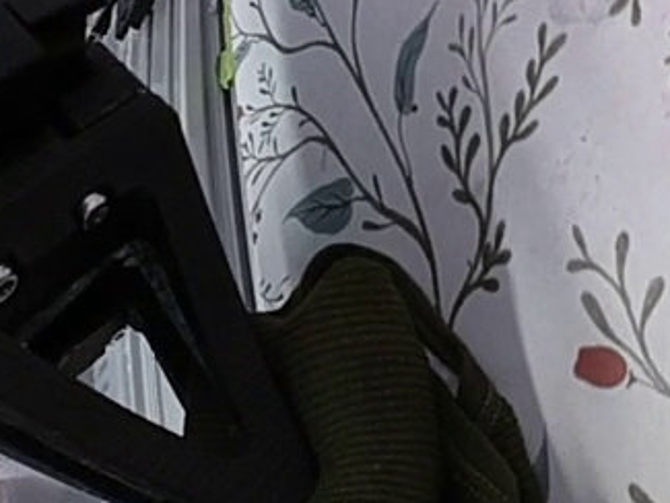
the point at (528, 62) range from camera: 133 millimetres
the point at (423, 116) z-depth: 159 millimetres
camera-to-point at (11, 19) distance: 110 millimetres
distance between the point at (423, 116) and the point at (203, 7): 219 millimetres
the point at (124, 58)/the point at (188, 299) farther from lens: The point at (124, 58)
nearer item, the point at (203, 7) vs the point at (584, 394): The point at (584, 394)
